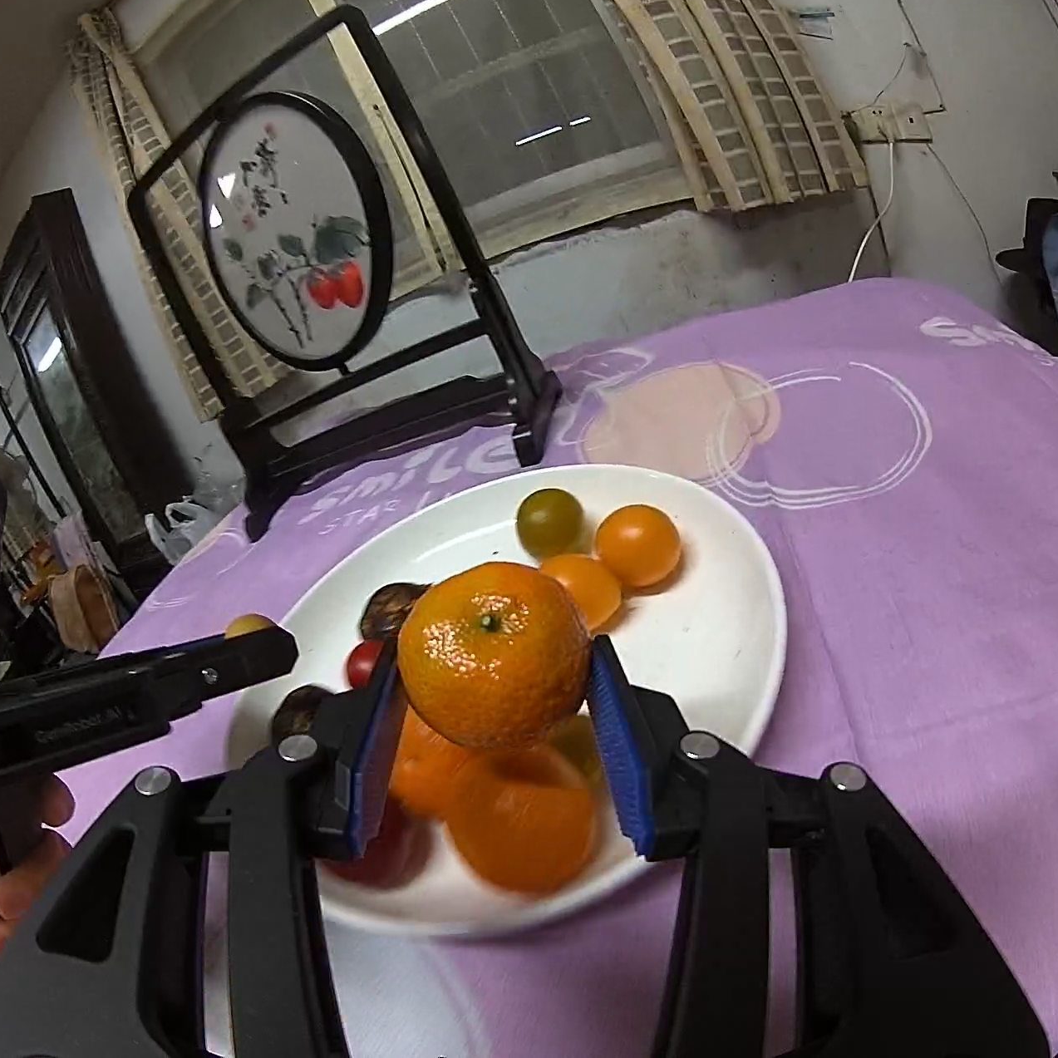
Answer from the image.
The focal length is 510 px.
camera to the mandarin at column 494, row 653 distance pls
4.0 in
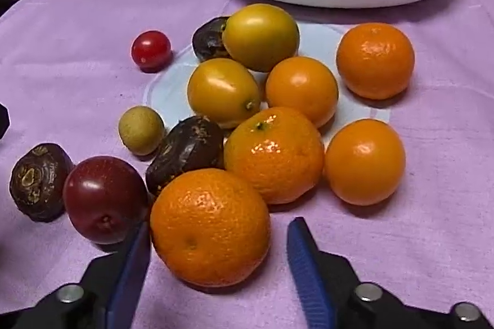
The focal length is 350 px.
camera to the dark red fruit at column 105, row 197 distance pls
5.2 in
